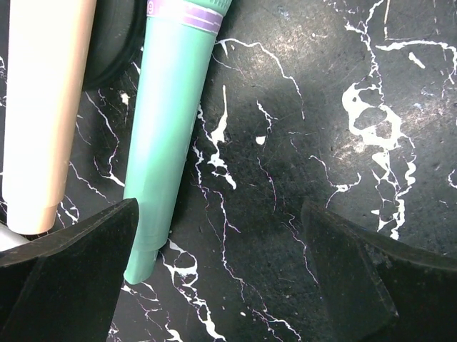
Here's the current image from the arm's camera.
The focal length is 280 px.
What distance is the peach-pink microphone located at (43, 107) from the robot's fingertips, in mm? 103
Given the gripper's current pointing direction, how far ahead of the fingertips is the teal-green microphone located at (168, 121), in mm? 32
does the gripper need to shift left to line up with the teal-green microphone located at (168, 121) yes
